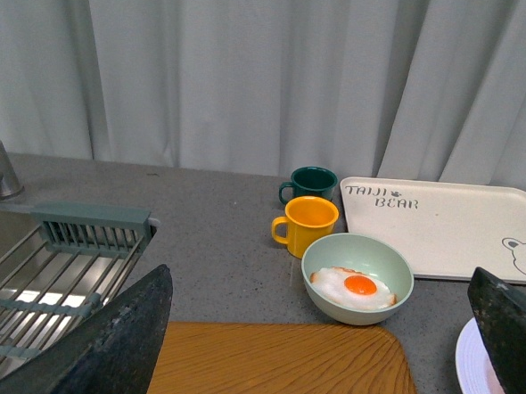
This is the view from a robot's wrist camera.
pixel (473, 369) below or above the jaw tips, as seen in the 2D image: Below.
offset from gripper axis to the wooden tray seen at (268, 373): 3 cm to the left; 25 cm down.
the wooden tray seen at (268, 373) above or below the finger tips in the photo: Below.
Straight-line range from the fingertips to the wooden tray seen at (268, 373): 30 cm.
